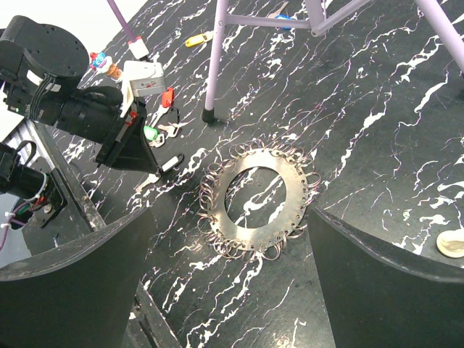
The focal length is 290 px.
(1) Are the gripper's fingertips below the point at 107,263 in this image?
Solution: no
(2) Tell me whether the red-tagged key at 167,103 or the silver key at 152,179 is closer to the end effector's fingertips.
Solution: the silver key
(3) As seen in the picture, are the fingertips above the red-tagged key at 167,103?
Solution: no
